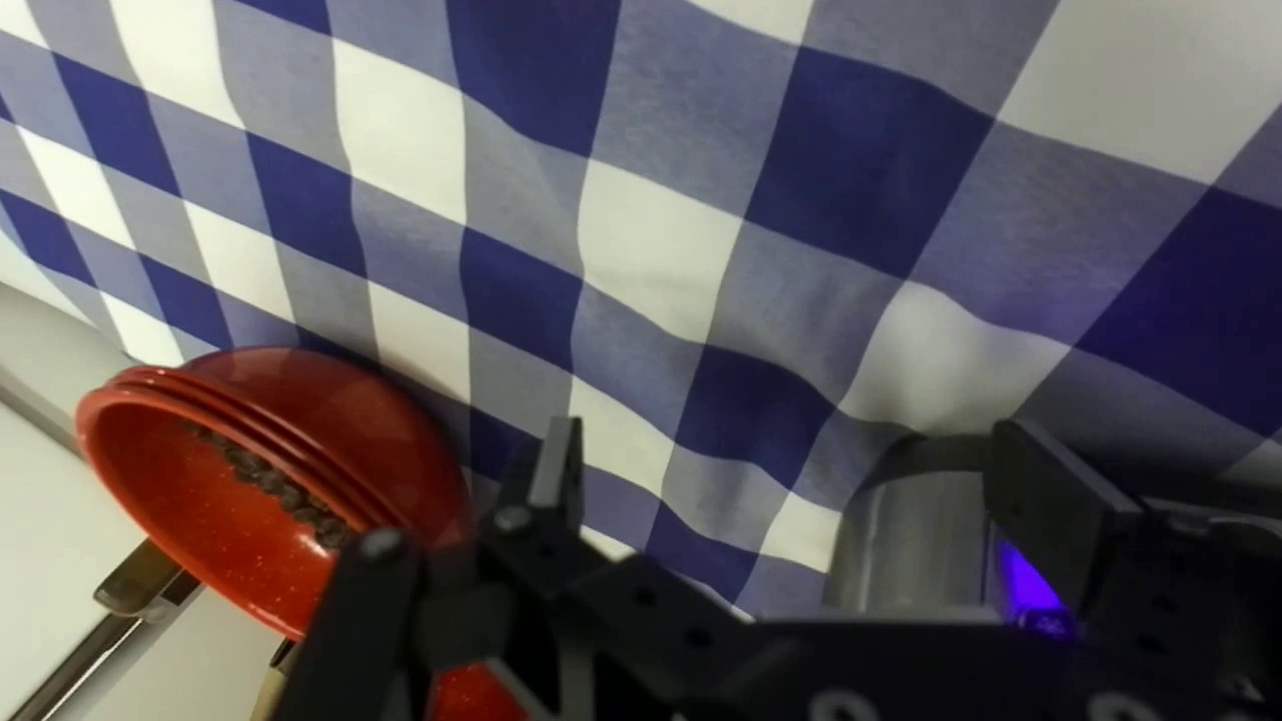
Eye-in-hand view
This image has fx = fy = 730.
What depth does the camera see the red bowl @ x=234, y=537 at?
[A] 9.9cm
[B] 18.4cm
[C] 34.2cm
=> C
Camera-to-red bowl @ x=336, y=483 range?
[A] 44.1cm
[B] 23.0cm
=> B
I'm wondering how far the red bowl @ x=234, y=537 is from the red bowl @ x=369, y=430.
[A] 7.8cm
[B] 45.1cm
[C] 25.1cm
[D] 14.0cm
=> D
